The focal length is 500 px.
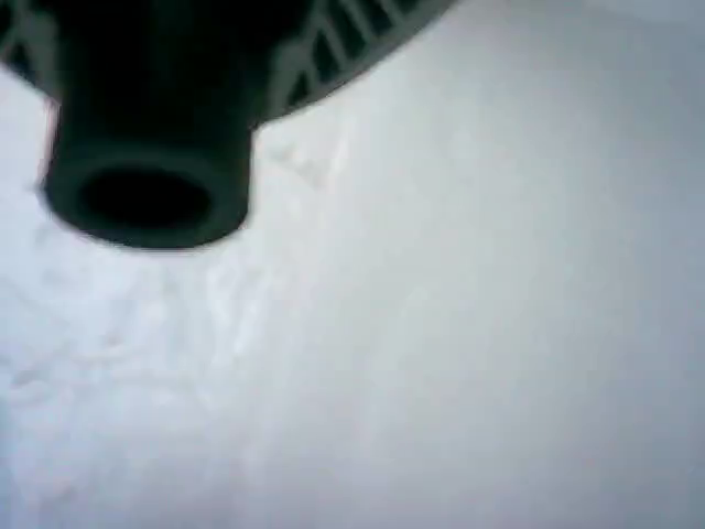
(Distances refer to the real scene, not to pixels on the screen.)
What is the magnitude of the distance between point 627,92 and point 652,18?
2.4cm

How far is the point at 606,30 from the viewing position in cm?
16.9

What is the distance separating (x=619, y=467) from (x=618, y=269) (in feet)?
0.351

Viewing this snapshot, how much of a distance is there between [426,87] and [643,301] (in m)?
0.127

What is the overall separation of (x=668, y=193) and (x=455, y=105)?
0.089 m

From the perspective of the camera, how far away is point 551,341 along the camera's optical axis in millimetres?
217

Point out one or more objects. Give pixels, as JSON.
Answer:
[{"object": "black tubular sleeve", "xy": [143, 193]}]

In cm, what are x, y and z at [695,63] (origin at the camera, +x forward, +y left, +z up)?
(17.3, -12.1, 6.7)

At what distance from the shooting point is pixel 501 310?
0.212 m

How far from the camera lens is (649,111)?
0.180m

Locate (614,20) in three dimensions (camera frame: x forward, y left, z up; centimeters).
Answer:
(16.8, -9.0, 7.9)

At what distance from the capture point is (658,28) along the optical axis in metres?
0.168

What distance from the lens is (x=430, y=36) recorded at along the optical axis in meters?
0.169

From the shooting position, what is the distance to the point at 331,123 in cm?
18.1

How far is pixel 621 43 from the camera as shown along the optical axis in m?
0.170
